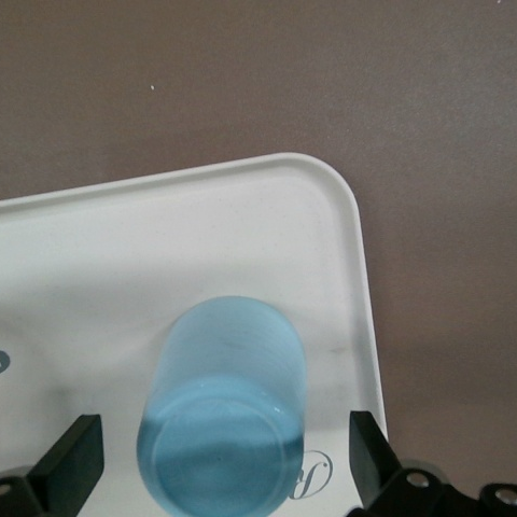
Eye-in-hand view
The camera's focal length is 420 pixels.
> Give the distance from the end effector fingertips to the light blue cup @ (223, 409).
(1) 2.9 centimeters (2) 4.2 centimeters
(2) 4.2 centimeters
